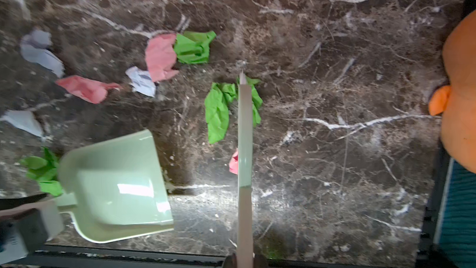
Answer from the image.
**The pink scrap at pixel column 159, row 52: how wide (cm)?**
4.1

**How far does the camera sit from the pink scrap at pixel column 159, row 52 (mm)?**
272

